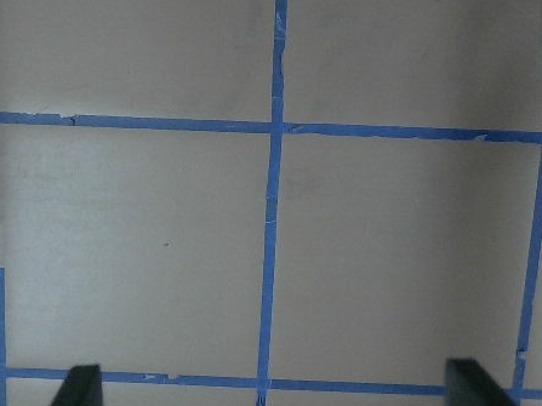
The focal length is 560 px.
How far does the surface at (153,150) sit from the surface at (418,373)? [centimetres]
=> Approximately 32.0 cm.
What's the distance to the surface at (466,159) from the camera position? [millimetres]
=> Approximately 509 mm.
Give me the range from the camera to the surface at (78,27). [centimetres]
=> Approximately 46.7 cm.
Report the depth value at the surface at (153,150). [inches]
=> Approximately 19.3 in.
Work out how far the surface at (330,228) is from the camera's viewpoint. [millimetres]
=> Approximately 514 mm.
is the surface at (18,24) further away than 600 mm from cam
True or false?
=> False.
